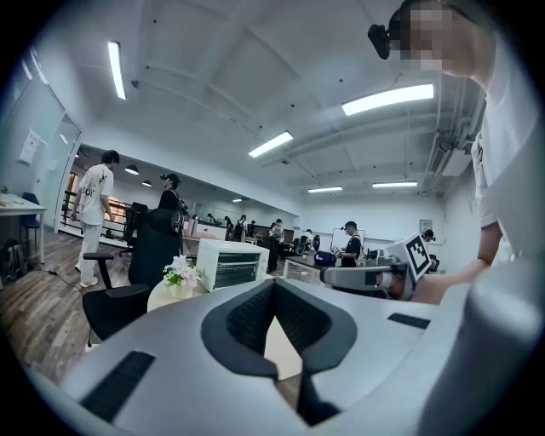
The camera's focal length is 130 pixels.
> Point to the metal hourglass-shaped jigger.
not visible
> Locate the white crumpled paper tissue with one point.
no white crumpled paper tissue visible
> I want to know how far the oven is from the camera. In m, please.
0.76
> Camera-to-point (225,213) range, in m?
4.99
